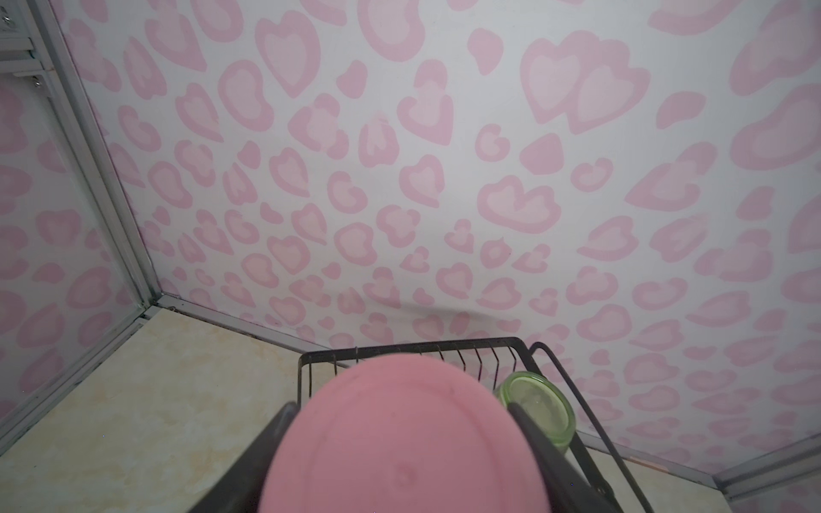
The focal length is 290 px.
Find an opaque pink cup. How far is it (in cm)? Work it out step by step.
Pixel: (403, 439)
Edge pixels: (286, 433), (521, 433)
Size in pixels = 521 - 286 = 235 px
Actual size ≈ 5.7 cm
Depth = focal length × actual size / size in pixels = 290 × 5.7 / 235 = 7.0 cm
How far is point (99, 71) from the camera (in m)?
0.36
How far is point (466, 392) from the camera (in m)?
0.07
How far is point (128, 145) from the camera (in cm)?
41.4
